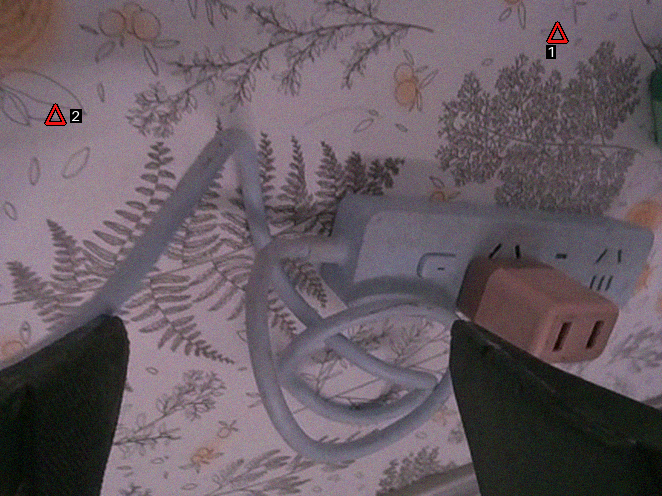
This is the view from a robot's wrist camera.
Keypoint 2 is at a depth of 0.185 meters.
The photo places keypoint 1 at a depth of 0.270 meters.
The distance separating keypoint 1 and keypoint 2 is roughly 0.211 meters.
